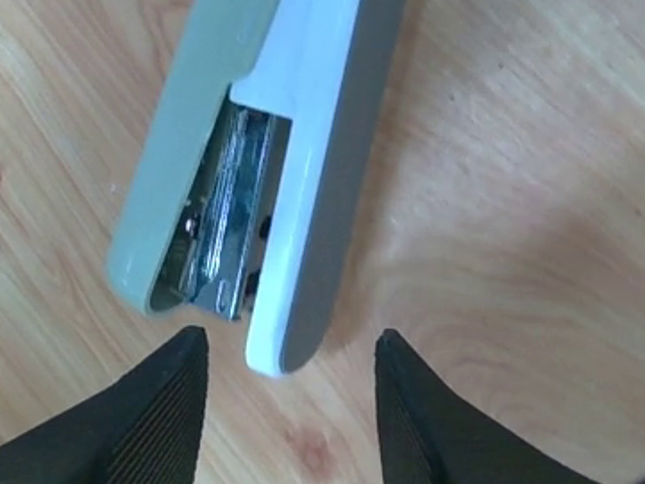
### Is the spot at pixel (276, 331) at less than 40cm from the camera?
Yep.

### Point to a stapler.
(267, 202)

